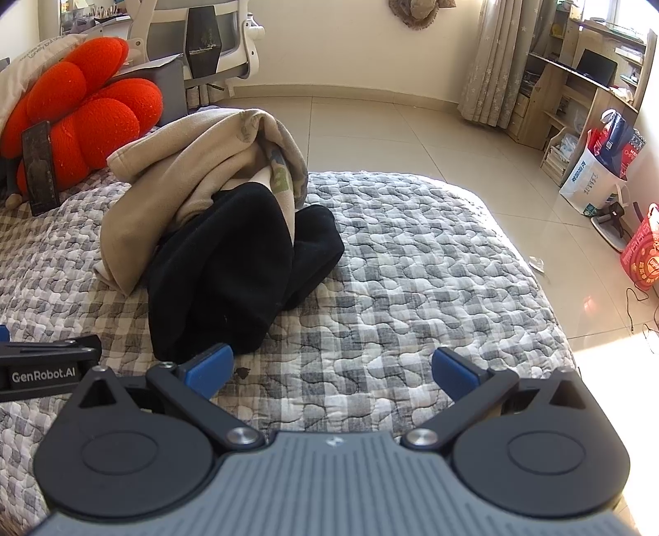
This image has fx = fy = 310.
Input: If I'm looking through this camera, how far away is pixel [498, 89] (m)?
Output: About 1.604 meters
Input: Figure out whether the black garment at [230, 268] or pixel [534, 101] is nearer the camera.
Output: The black garment at [230, 268]
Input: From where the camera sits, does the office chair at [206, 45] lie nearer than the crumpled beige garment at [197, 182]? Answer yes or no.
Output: No
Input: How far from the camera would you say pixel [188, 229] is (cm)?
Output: About 21.9 centimeters
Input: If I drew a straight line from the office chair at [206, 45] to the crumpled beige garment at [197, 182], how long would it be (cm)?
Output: About 86.0 centimeters
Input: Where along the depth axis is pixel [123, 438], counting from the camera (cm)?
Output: About 4.7 centimeters
